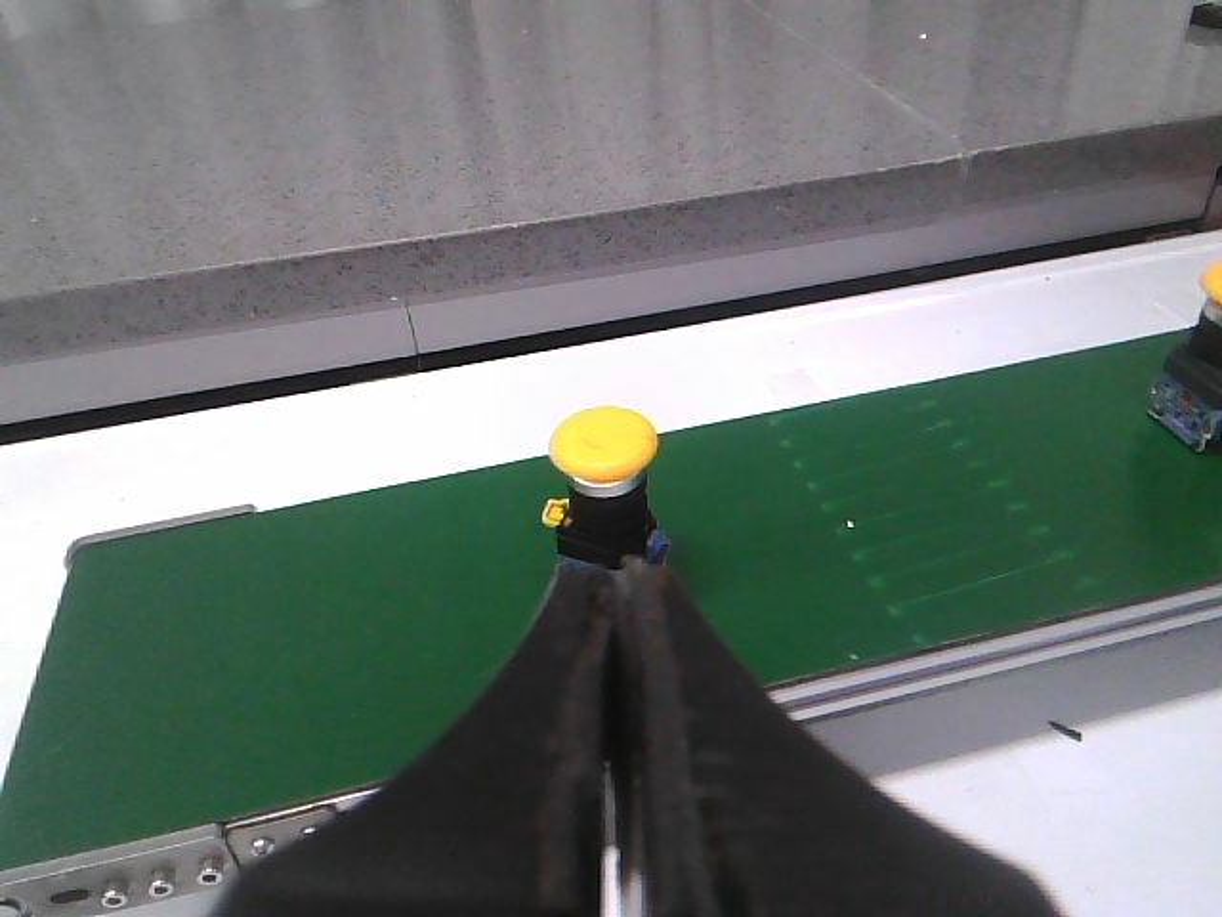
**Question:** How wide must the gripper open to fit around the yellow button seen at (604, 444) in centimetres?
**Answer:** 3.7 cm

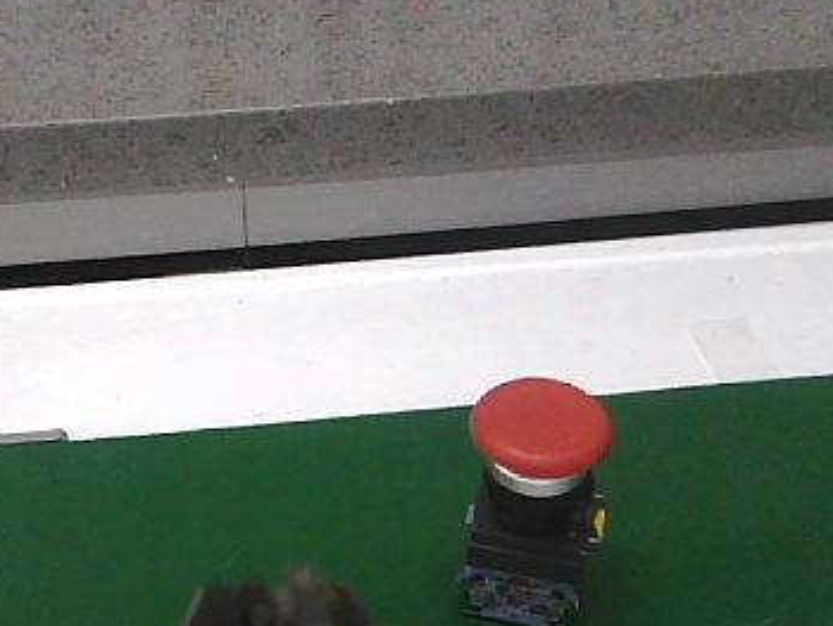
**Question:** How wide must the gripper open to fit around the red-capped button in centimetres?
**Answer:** 3.7 cm

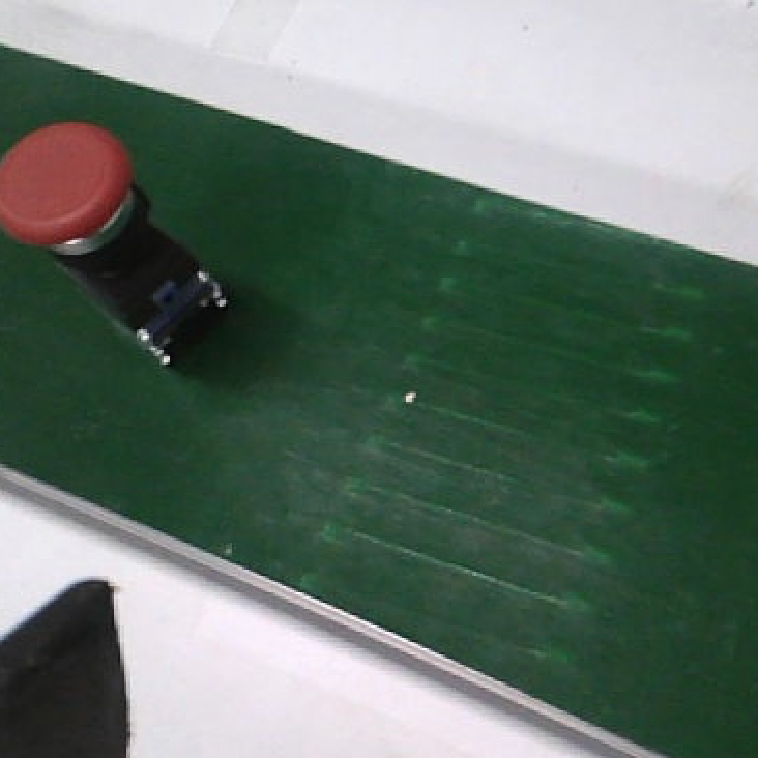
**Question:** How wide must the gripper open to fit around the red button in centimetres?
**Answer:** 3.5 cm

